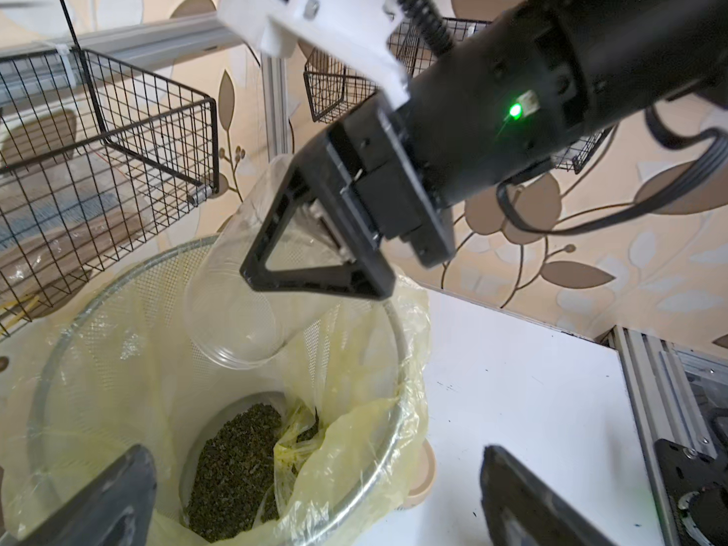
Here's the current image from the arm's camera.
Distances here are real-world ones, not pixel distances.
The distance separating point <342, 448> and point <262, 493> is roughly 0.27 metres.
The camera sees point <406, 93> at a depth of 0.15 metres.
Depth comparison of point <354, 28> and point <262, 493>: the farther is point <262, 493>.
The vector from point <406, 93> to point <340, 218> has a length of 0.06 metres.
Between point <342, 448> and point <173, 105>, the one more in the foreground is point <342, 448>.
